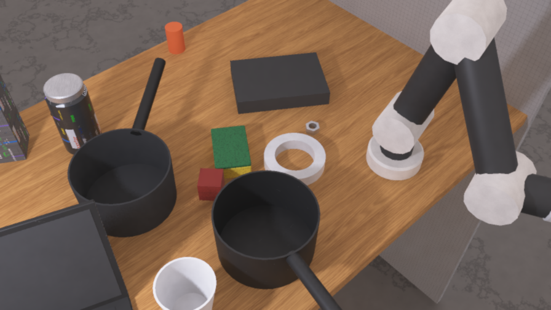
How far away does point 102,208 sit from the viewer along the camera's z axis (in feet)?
2.797

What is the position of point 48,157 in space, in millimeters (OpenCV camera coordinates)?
(-437, 4, 1035)

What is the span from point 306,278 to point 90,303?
13.01 inches

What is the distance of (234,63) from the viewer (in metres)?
1.173

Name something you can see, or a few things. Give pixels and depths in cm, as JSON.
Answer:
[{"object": "block", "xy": [210, 183], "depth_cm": 94.3}, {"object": "pot", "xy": [127, 172], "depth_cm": 100.6}, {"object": "sponge", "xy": [231, 151], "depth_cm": 100.4}]

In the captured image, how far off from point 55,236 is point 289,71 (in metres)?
0.613

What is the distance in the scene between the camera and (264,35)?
4.258 ft

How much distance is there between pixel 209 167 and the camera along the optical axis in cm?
102.1

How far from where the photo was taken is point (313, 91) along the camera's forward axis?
1114 millimetres

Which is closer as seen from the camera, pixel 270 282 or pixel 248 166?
pixel 270 282

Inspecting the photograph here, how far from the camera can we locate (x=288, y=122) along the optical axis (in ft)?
3.623

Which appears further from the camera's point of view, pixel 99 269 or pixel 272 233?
pixel 272 233

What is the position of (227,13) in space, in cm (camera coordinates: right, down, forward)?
(-12.0, -35.6, 135.8)

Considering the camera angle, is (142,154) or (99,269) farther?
(142,154)

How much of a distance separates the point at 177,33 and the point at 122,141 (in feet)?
1.134

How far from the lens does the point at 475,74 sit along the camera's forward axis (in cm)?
75.5

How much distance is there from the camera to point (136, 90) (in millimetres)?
1165

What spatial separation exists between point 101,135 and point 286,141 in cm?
34.0
